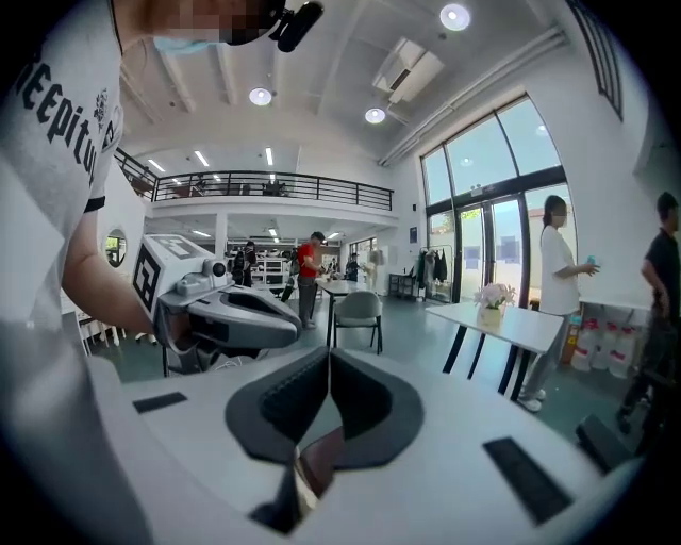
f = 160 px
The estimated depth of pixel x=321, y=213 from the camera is 4.44 m.
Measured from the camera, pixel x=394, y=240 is 5.15 m away.
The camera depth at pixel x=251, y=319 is 0.12 m.
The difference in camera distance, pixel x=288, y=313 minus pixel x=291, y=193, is -4.13 m.
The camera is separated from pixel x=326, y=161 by 4.48 m.
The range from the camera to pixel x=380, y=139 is 4.47 m.
